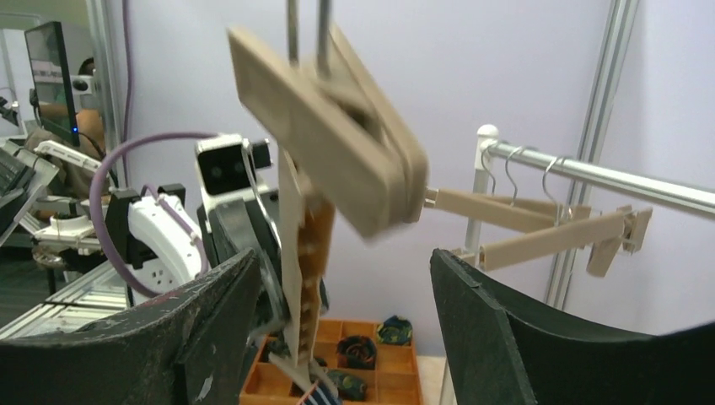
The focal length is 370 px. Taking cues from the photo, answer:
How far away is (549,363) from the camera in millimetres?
61

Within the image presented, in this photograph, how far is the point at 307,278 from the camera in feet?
0.57

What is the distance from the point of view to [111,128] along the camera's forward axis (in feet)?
2.57

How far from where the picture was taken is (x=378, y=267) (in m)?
0.88

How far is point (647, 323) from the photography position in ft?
2.03

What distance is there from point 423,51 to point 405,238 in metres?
0.41

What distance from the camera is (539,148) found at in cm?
77.9

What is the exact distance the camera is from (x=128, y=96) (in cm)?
78.3

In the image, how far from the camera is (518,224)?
45.9 cm

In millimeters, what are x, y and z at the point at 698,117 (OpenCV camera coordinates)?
(530, -136, 561)

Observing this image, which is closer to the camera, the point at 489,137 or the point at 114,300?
the point at 489,137

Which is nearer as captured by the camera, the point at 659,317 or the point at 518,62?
the point at 659,317

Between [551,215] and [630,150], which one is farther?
[630,150]

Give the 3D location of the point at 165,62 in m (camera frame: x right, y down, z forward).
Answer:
(-0.405, -0.301, 0.761)

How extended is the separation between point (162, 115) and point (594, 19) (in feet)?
2.98

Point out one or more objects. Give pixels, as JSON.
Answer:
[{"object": "striped fabric", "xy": [319, 396]}]

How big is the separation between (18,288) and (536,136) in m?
3.12

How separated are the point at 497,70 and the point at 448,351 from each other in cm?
73.8
